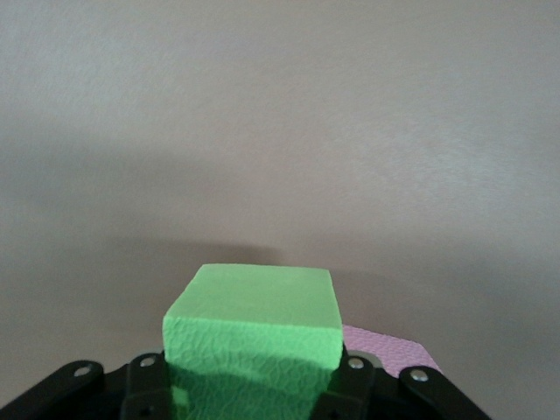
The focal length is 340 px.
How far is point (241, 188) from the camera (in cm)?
21.0
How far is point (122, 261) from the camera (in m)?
0.216
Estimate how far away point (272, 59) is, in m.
0.198
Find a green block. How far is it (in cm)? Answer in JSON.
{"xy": [254, 332], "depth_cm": 10.7}
